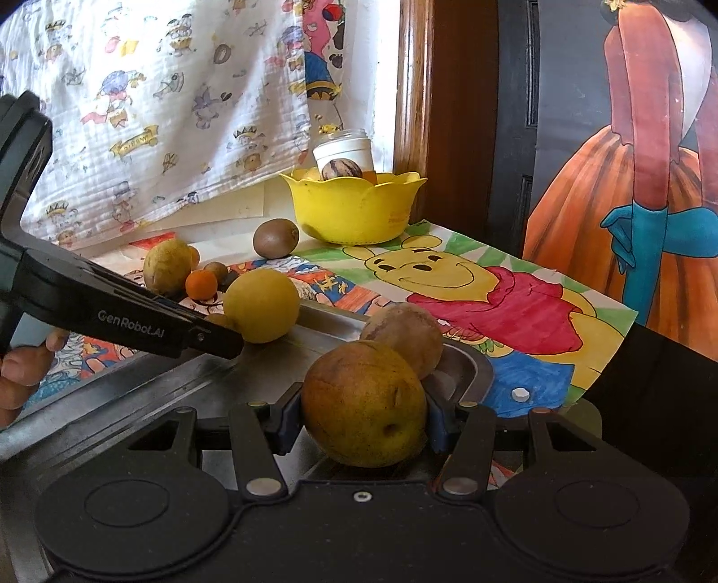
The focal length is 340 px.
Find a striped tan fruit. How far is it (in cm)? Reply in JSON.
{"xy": [342, 170], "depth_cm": 37.8}
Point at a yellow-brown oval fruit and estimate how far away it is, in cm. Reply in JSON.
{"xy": [363, 401], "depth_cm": 10.4}
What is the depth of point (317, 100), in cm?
48.5
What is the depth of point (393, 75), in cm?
51.0
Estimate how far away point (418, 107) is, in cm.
49.0
